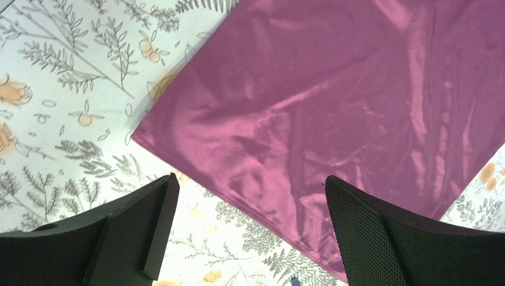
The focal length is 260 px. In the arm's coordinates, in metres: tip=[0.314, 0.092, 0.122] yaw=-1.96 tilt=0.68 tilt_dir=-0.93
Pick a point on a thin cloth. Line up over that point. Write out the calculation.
Thin cloth: pixel (344, 89)
Going straight down, the gripper lands at: (207, 133)
Offset right in the picture ≈ 0.160 m
Offset up in the picture ≈ 0.037 m
Picture right, in the arm's axes = (cos(yaw), sin(yaw)) = (cos(-1.96), sin(-1.96)) = (-0.379, -0.925)
Picture up, in the arm's axes = (-sin(yaw), cos(yaw)) = (0.925, -0.379)
Move = offset right × picture right + offset up × picture up = 0.160 × (-0.379, -0.925) + 0.037 × (0.925, -0.379) = (-0.026, -0.162) m
New position = tip + move = (0.314, 0.092) + (-0.026, -0.162) = (0.288, -0.070) m
Length of the move = √((-0.026)² + (-0.162)²) = 0.164 m
Already lined up (within 0.02 m)? 0.164 ≥ 0.02, so no
